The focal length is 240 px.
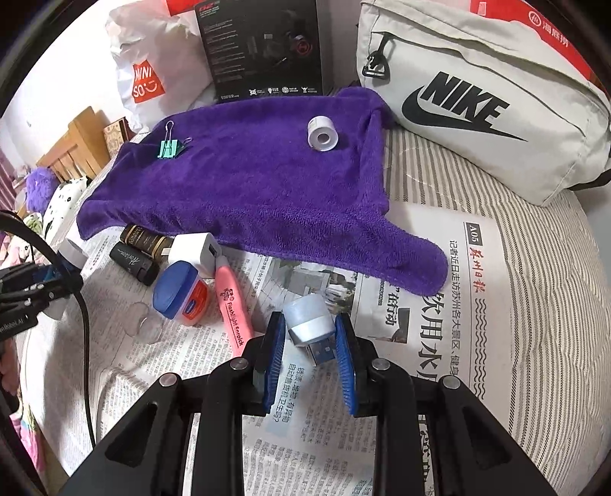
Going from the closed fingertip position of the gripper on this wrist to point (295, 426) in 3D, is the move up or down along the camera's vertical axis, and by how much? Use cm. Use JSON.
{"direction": "down", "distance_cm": 5.1}

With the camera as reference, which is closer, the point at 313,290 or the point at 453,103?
the point at 313,290

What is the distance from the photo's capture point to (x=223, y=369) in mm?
70

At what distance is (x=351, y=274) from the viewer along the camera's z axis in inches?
5.95

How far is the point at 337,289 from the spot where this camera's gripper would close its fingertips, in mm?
30

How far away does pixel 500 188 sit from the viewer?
0.19 m

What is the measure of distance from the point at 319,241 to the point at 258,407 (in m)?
0.10

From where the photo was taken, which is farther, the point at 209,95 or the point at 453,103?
the point at 209,95

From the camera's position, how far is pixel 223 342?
13.3cm

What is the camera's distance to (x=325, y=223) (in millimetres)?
129

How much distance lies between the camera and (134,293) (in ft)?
0.51

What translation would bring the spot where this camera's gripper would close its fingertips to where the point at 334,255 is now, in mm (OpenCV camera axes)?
(14, -39, 17)

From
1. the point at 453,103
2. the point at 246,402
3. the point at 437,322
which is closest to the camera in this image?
the point at 246,402

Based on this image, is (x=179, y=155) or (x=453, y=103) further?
(x=179, y=155)

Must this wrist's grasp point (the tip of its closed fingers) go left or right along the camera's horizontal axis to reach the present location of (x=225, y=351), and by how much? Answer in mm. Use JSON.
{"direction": "left", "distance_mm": 53}

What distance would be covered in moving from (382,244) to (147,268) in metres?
0.17

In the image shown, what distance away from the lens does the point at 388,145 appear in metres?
0.23

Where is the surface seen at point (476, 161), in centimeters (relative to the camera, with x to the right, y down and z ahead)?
(18.8, -11.2, 20.1)

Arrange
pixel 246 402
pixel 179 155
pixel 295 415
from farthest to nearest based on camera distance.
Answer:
1. pixel 179 155
2. pixel 295 415
3. pixel 246 402

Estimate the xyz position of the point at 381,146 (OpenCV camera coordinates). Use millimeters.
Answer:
(59, -95, 173)

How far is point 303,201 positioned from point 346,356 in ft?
0.43

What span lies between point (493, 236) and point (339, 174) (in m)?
0.14

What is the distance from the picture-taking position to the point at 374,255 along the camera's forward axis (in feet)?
0.44

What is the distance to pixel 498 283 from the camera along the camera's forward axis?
128 millimetres

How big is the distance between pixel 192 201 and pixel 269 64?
31.2 centimetres

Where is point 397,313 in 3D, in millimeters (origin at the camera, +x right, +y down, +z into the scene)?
(52, 32, 133)

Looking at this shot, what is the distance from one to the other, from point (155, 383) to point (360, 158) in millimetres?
207
